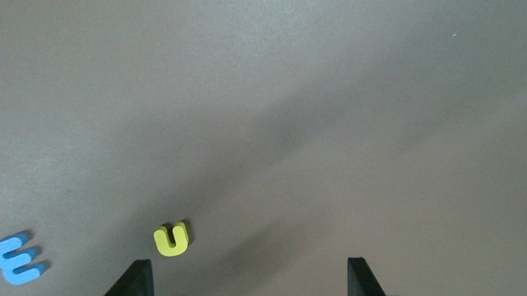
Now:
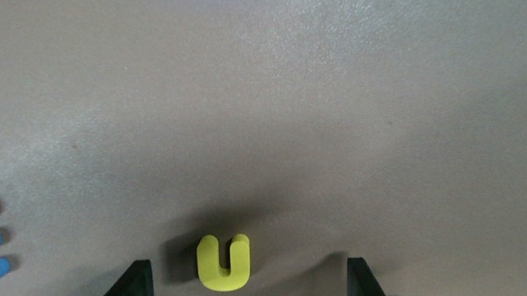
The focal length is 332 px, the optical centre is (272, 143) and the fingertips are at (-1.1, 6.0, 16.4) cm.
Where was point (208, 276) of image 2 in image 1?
[163, 249]
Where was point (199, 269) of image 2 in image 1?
[157, 246]
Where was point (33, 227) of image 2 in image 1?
[55, 240]
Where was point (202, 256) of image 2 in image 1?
[158, 238]
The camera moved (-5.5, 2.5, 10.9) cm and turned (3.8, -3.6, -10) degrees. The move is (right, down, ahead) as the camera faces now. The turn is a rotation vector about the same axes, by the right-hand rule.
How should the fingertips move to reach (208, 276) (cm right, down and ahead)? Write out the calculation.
In image 1: (163, 249)
Lens distortion: small
Without the rotation = (163, 249) rotated by (-3.8, 3.6, 10) degrees = (165, 252)
Disparity in x = 165 − 208 = -43 px
Pixels from centre = 165 − 272 = -107 px
Depth = (focal length × move right − pixels from centre × move ahead) / disparity = (332 × (-5.5) − (-107) × 10.9) / (-43) = (-1826 − (-1166.3)) / (-43) = -659.7 / (-43) = 15.3 cm
Right of the camera = (x − centre x) × depth / focal length = (208 − 272) × 15.3 / 332 = -2.9 cm
Down from the camera = (y − centre y) × depth / focal length = (276 − 143) × 15.3 / 332 = 6.1 cm
Offset = (right, down, depth) − fingertips = (-2.9, 6.1, 15.3) − (-1.1, 6.0, 16.4) = (-1.8, 0.1, -1.1) cm
Would the fingertips close on that exact spot? yes
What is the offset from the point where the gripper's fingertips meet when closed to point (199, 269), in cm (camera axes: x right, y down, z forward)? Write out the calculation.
In image 1: (157, 246)
Lens distortion: small
Without the rotation = (157, 246) rotated by (-3.8, 3.6, 10) degrees = (160, 248)
Disparity in x = 160 − 199 = -39 px
Pixels from centre = 160 − 272 = -112 px
Depth = (focal length × move right − pixels from centre × move ahead) / disparity = (332 × (-5.5) − (-112) × 10.9) / (-39) = (-1826 − (-1220.8)) / (-39) = -605.2 / (-39) = 15.5 cm
Right of the camera = (x − centre x) × depth / focal length = (199 − 272) × 15.5 / 332 = -3.4 cm
Down from the camera = (y − centre y) × depth / focal length = (269 − 143) × 15.5 / 332 = 5.9 cm
Offset = (right, down, depth) − fingertips = (-3.4, 5.9, 15.5) − (-1.1, 6.0, 16.4) = (-2.3, -0.1, -0.9) cm
Would the fingertips close on that exact spot? maybe
